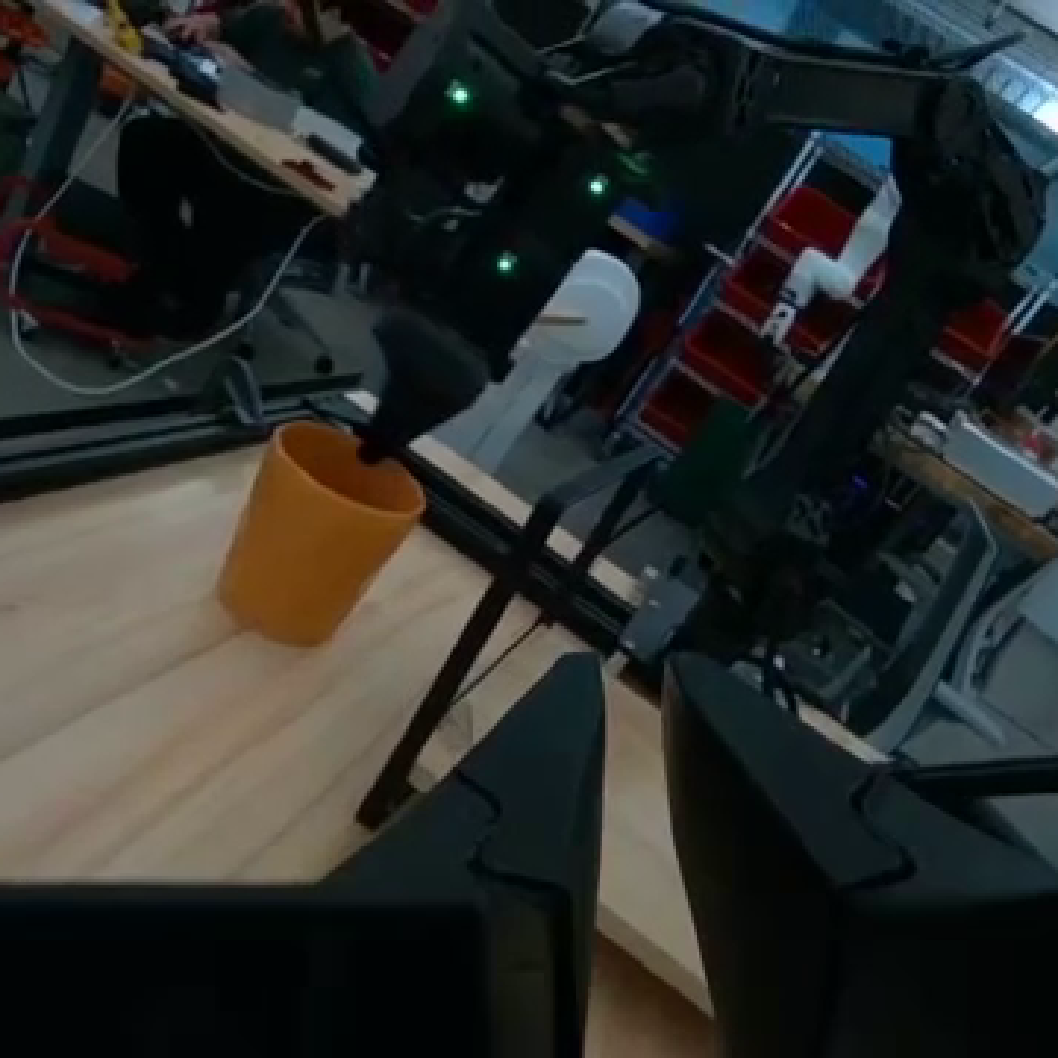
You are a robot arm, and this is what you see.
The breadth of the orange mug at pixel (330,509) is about 7.5 centimetres.
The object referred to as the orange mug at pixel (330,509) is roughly 11.0 centimetres long.
